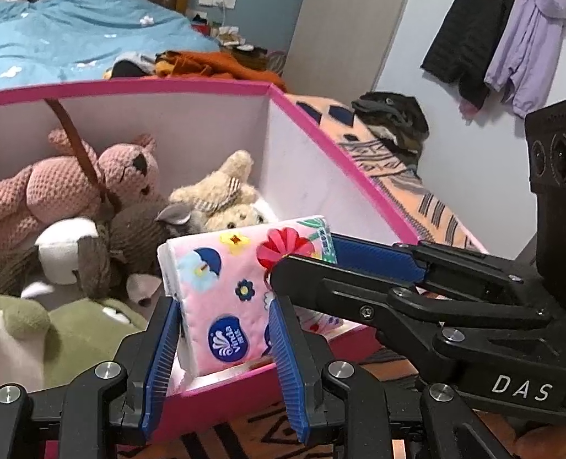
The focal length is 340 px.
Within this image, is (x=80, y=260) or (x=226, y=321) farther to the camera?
(x=80, y=260)

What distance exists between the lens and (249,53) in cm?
179.9

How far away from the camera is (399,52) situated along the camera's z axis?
5.027 feet

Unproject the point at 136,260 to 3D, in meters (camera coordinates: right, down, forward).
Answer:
(-0.087, 0.019, 0.191)

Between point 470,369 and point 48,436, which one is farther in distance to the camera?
point 470,369

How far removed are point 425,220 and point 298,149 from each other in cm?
23.0

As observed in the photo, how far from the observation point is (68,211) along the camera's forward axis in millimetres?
208

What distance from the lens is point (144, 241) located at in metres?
0.192

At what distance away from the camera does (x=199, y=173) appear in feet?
1.069

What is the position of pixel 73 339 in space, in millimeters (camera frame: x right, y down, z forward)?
(-97, 54, 133)

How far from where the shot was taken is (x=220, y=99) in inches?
11.18

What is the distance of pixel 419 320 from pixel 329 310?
3.2cm

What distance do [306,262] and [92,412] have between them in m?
0.083

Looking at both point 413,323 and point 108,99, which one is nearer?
point 413,323

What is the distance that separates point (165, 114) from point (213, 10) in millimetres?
2043

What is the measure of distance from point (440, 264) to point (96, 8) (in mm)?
1635

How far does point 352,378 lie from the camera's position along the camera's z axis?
77mm

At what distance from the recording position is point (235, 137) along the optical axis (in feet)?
1.048

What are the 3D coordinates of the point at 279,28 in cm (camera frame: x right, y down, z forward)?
(2.5, -141.4, 210.5)

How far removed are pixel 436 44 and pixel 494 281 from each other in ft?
5.182

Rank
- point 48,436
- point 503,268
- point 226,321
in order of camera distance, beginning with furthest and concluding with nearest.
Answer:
1. point 503,268
2. point 226,321
3. point 48,436

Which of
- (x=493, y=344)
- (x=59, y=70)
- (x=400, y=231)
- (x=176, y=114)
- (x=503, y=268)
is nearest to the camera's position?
(x=493, y=344)

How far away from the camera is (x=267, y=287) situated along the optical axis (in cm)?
12.5
